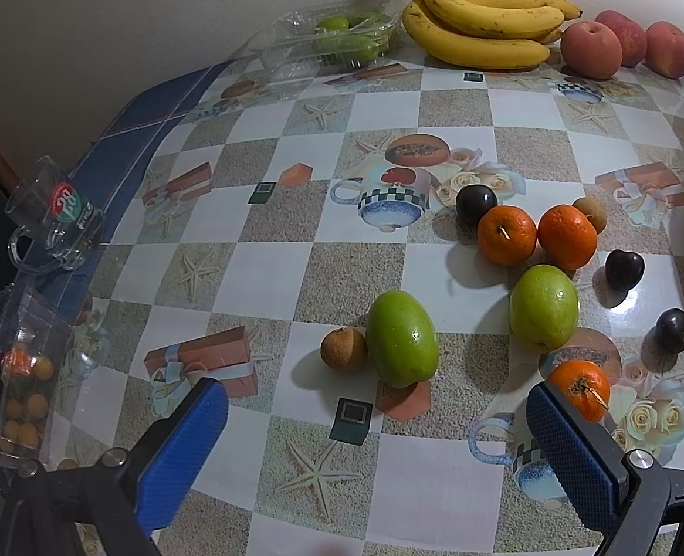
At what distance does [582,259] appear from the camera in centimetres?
17.4

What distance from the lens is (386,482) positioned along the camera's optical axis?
6.50 inches

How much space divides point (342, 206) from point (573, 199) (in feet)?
0.571

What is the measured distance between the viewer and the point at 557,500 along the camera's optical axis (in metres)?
0.134

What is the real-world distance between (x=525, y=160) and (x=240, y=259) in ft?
0.773

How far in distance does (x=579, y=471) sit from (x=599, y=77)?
0.406 meters

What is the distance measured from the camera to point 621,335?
0.542 feet

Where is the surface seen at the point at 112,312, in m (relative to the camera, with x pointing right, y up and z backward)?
(-0.213, -0.031, -0.283)

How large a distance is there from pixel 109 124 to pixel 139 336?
53.3 cm

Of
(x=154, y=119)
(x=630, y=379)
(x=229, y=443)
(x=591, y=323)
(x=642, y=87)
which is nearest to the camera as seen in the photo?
(x=630, y=379)

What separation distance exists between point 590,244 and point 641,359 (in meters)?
0.077

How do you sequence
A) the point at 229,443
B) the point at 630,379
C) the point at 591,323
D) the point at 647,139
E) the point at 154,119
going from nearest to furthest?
1. the point at 630,379
2. the point at 591,323
3. the point at 229,443
4. the point at 647,139
5. the point at 154,119

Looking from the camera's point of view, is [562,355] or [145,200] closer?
[562,355]

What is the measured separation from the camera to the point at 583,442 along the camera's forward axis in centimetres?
6.7

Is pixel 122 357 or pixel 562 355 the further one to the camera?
pixel 122 357

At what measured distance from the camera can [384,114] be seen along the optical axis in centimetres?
31.1

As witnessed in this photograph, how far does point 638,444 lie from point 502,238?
0.482ft

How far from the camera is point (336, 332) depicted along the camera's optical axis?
0.195 meters

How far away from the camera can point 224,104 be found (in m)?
0.414

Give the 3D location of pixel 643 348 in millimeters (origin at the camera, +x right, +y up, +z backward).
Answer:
(178, -43, -156)

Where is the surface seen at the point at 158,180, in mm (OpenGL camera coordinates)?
(-210, 109, -362)

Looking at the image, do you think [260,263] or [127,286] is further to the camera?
[127,286]

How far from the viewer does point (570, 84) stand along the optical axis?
280 mm
